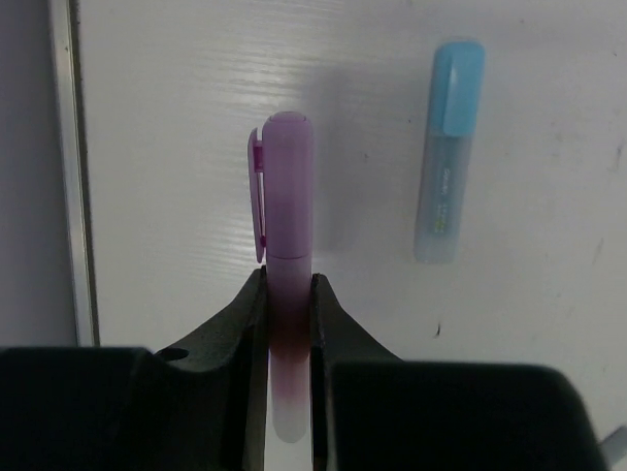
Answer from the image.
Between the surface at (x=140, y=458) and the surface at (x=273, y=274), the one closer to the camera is the surface at (x=140, y=458).
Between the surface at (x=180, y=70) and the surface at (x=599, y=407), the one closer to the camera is the surface at (x=180, y=70).
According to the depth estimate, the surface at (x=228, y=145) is 22.3 cm from the camera.
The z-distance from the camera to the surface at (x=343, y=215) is 23.6 cm.
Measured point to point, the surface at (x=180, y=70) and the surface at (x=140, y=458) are 21.0 cm apart.
